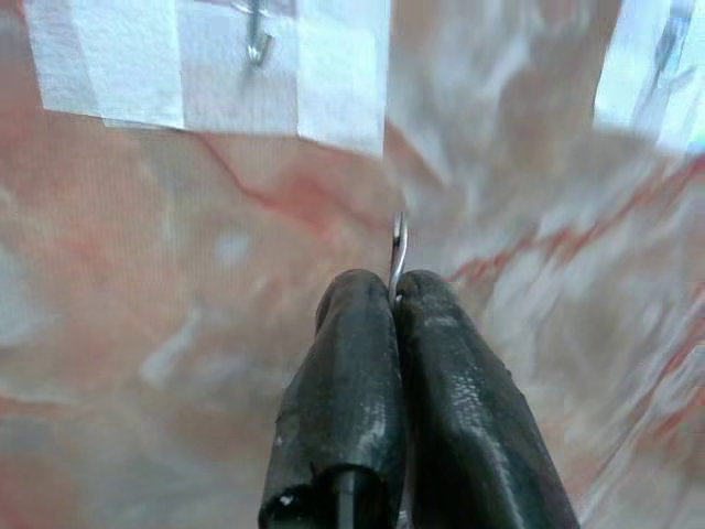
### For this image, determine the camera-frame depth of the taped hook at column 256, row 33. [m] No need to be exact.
Roughly 0.13 meters from the viewpoint.

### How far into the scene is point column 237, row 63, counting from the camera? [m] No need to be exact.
0.13 meters.

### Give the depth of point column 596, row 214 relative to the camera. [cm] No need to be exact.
I'd say 24 centimeters.

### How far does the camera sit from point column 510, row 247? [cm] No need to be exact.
Its depth is about 21 centimeters.

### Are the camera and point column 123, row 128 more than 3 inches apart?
Yep

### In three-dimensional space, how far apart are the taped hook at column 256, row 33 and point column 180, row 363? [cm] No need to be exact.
About 11 centimeters.

